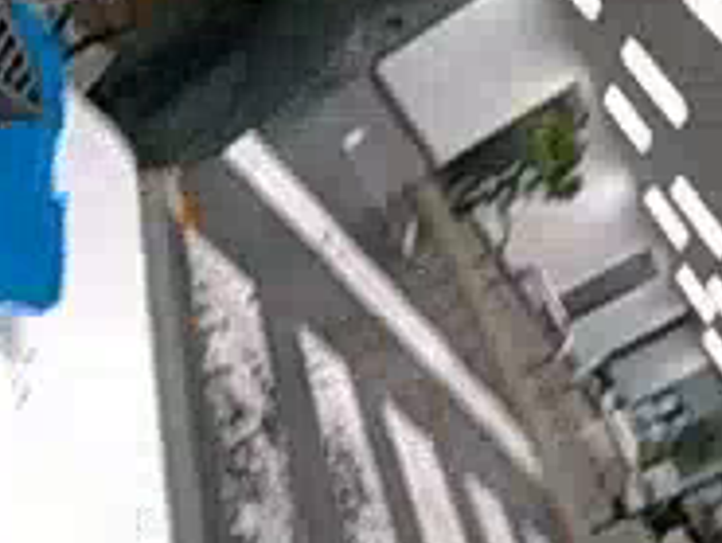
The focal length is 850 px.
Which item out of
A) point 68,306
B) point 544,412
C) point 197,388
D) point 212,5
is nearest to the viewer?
point 68,306

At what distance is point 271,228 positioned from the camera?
13.085ft

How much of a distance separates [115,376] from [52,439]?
11.8 cm

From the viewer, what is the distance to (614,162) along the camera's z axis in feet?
26.479

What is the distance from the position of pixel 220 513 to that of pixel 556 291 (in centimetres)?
648.5

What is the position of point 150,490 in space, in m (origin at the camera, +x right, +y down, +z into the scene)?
(-0.160, 0.166, 0.627)

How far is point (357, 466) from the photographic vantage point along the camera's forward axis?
10.786ft

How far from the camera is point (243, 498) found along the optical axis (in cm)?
236.0

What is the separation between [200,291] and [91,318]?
7.280ft

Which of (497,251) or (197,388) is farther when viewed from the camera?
(497,251)

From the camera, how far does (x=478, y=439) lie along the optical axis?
5551mm

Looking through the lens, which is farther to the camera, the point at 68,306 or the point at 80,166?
the point at 80,166

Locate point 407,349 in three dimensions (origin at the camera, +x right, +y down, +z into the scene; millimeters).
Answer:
(281, 480, 5126)

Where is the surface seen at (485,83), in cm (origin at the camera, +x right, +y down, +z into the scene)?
(115.8, -173.0, 808.5)

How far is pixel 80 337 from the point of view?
0.658m

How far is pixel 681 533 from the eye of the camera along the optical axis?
24.341ft

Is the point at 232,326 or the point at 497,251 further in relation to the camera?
the point at 497,251

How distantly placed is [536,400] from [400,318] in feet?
9.243

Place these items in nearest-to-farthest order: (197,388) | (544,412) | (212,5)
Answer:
(212,5), (197,388), (544,412)

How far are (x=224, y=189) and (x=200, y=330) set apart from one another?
109.4cm

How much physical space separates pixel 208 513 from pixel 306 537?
0.524m

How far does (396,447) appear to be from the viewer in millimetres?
3863

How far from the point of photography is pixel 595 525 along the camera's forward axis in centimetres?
690.4
